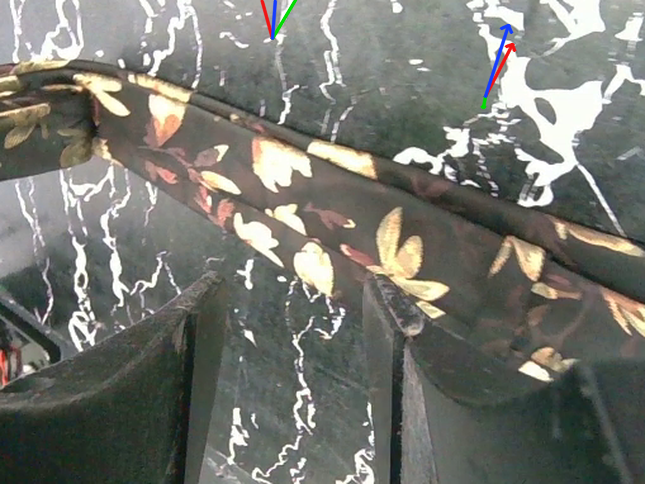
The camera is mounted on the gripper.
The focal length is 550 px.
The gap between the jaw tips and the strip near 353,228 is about fifty-three millimetres.
